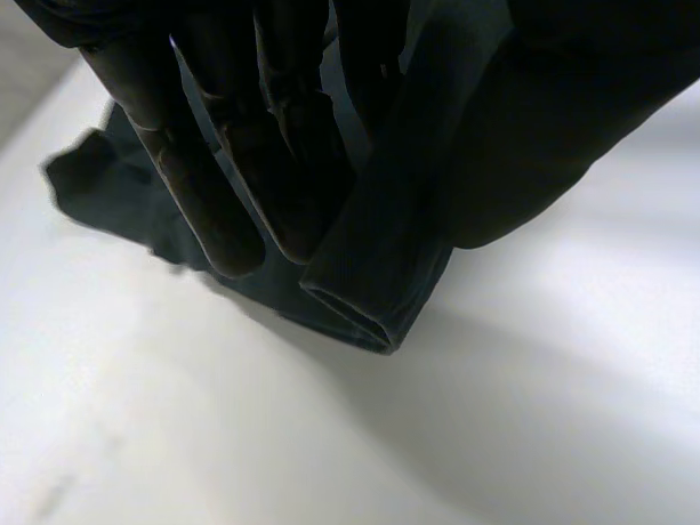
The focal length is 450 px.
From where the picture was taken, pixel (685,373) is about 20.9cm away.
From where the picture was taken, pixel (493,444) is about 21.8cm away.
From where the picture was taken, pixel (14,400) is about 33.0cm away.
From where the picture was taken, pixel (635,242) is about 24.6cm away.
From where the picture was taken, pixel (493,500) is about 20.7cm away.
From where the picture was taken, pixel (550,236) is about 26.2cm away.
